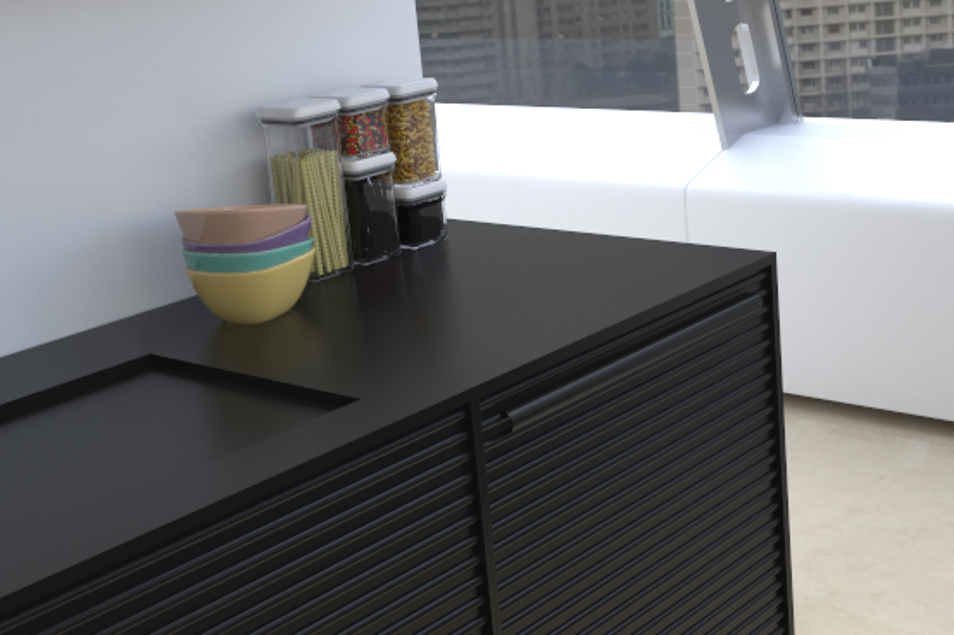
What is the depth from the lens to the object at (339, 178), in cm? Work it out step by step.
Opposite edges: (345, 88), (376, 263)
Actual size across the view ≈ 33.0 cm
Size in pixels = sqrt((376 - 345)^2 + (263 - 88)^2) = 178 px
Focal length ≈ 1530 px
Depth = focal length * actual size / size in pixels = 1530 * 33.0 / 178 = 283.7 cm
